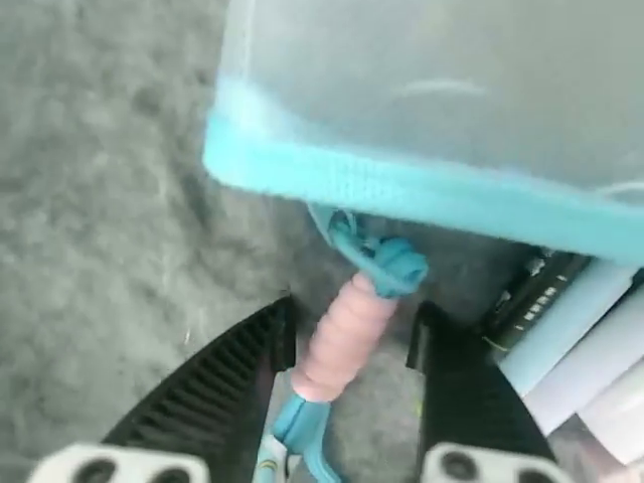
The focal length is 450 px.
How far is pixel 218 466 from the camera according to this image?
0.249 feet

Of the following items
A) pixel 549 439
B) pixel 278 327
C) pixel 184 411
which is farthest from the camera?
pixel 549 439

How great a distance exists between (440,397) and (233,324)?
0.058 meters

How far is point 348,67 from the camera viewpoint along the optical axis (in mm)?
96

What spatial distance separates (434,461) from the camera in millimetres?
73

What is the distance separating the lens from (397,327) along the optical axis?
4.70 inches

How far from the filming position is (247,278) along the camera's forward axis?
0.116 metres

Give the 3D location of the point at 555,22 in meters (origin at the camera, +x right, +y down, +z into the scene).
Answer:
(0.045, -0.044, 0.091)

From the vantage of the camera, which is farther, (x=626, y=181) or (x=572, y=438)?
(x=572, y=438)

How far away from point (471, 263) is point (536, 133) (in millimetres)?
33

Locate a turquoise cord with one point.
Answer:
(390, 264)

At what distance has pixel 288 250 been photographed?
4.41 inches

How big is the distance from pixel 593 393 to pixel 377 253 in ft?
0.219

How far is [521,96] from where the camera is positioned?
0.097 meters

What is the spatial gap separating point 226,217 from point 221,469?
5.5cm

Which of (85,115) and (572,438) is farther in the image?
(572,438)

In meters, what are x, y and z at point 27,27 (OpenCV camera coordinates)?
(-0.064, -0.045, 0.095)

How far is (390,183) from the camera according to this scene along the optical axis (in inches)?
3.05
